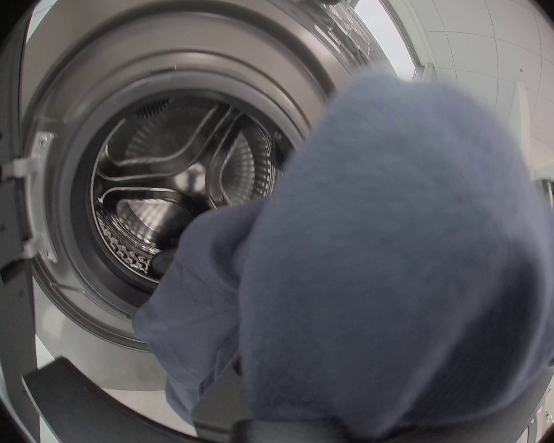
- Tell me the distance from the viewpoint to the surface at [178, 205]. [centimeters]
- Maybe 40.7 cm.
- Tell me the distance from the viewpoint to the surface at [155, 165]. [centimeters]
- Maybe 33.5 cm.
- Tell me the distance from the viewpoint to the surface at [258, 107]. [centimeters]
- Maybe 14.3 cm.
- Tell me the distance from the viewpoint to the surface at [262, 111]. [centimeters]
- Maybe 14.6 cm.
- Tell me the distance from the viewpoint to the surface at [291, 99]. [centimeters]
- Maybe 15.9 cm.
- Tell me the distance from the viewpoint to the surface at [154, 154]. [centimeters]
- Maybe 32.3 cm.
